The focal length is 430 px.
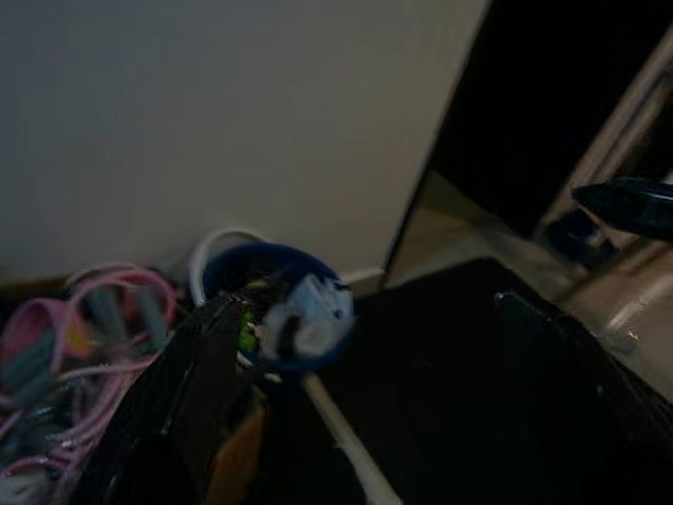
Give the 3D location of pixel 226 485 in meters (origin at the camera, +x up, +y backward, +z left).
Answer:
(-0.352, -0.640, 0.170)

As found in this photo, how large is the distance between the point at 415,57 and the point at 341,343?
1.890 ft

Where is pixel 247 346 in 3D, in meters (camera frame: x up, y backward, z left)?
(-0.160, -0.721, 0.155)

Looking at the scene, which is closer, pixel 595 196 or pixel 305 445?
pixel 595 196

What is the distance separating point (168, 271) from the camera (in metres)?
0.829

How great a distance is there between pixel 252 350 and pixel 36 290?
35.7cm

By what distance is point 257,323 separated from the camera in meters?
0.794

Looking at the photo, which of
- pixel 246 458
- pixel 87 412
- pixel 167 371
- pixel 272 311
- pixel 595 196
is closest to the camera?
pixel 167 371

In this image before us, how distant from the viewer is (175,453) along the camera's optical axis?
0.070 meters

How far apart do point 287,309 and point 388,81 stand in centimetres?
48.8

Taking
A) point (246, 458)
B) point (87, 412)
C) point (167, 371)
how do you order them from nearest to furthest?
point (167, 371) < point (87, 412) < point (246, 458)

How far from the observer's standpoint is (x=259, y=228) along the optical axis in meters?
0.900

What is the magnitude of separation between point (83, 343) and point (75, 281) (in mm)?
192

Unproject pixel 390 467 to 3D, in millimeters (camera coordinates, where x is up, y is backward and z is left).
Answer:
(-464, -916, -109)

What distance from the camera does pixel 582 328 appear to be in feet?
0.283

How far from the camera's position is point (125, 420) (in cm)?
7.0

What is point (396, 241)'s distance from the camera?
124.6 centimetres

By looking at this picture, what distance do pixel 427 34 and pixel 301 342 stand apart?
0.634 metres

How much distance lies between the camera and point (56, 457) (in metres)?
0.504

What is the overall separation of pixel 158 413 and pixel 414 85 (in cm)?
91.9

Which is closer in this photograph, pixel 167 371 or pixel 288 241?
pixel 167 371

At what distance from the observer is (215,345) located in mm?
90
